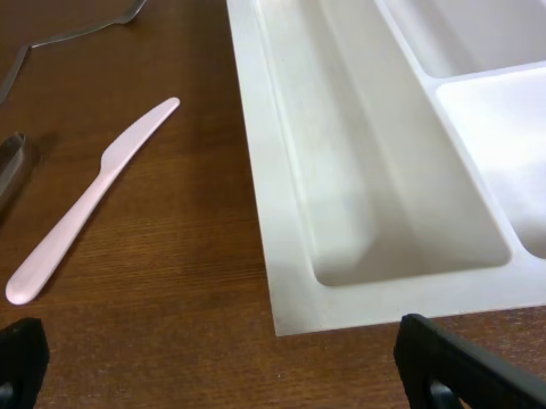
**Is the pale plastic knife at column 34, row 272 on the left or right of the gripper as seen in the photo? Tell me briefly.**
Left!

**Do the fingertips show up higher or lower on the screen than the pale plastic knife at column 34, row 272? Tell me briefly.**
The fingertips are lower in the photo.

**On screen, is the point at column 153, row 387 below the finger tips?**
Yes.

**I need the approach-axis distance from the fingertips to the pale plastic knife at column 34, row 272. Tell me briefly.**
It's 108 mm.

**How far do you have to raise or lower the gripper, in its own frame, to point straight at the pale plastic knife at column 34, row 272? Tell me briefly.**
It's 59 mm down.

